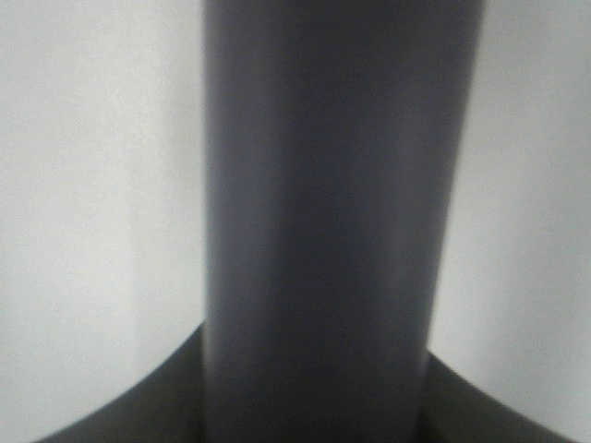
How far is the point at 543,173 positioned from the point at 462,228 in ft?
0.123

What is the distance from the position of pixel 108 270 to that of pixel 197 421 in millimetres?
142

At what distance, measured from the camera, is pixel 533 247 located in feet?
0.649

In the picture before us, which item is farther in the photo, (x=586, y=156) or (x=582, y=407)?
(x=582, y=407)

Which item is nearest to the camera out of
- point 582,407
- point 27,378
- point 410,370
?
point 410,370

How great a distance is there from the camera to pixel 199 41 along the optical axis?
15.9 cm

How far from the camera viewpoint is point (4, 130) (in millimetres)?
168

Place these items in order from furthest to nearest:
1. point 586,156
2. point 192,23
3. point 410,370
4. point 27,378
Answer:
point 27,378 → point 586,156 → point 192,23 → point 410,370

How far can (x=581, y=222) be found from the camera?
19.4cm

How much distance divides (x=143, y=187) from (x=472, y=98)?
5.04 inches

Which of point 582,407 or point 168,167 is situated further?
point 582,407

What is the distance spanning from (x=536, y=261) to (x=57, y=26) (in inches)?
8.12

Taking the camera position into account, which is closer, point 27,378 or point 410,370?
point 410,370

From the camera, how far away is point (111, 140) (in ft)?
0.562

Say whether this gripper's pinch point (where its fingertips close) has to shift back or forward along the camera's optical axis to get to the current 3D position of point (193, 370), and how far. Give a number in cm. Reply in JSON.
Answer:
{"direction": "back", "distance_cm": 4.1}

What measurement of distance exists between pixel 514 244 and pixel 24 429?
24.5 cm

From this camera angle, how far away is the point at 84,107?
0.545ft

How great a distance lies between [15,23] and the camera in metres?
0.154

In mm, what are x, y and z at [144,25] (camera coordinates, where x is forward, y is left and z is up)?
(156, 51, 60)

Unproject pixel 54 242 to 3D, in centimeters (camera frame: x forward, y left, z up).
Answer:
(18.7, 9.7, -1.5)

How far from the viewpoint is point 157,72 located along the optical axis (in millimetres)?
162

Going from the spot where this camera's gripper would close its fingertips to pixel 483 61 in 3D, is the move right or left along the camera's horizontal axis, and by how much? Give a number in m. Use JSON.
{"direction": "right", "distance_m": 0.066}

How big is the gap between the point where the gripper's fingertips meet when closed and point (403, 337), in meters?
0.036

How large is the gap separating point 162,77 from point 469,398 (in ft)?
0.455

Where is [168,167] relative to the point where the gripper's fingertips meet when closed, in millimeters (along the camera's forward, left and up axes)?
(56, 49, 46)

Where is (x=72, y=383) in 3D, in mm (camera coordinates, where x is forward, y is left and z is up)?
(216, 103, -83)

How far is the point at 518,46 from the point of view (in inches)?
6.46
